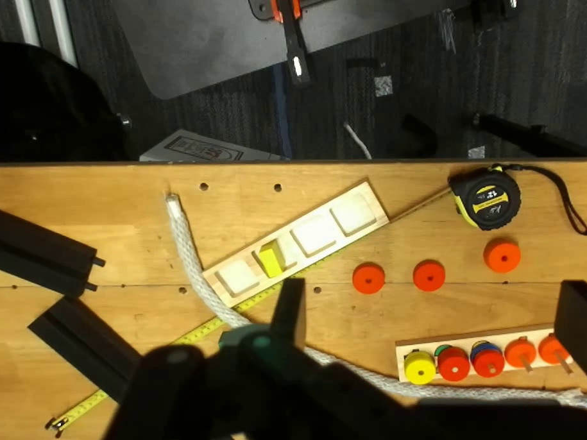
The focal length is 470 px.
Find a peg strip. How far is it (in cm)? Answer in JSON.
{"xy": [408, 349], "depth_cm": 57.5}
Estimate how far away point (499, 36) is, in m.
1.245
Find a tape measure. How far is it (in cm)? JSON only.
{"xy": [485, 199], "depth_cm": 47.3}
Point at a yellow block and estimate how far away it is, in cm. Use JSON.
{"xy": [272, 258], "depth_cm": 52.7}
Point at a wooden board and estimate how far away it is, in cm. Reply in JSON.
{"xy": [233, 258], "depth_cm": 53.0}
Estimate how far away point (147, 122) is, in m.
1.386
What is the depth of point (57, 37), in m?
1.311
